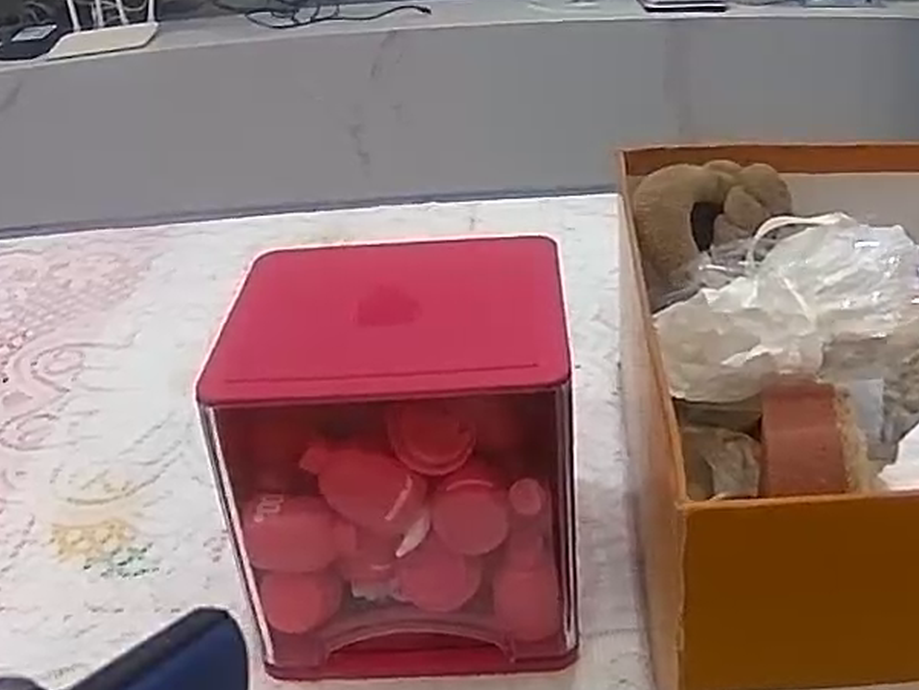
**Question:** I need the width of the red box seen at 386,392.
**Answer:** Something like 11.1 cm.

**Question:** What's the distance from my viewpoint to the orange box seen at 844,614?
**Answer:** The depth is 29.3 cm.

